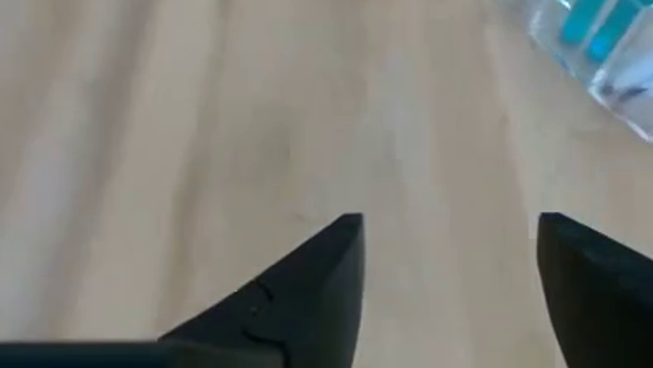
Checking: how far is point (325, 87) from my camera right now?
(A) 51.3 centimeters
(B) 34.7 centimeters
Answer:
B
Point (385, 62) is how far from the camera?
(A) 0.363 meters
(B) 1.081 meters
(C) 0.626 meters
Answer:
A
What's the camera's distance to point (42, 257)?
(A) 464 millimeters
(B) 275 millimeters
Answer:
B
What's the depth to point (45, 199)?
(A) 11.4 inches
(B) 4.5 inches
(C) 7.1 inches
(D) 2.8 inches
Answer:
A
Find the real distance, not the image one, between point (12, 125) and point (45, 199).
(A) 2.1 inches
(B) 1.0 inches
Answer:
A
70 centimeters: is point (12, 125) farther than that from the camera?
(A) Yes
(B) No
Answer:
B
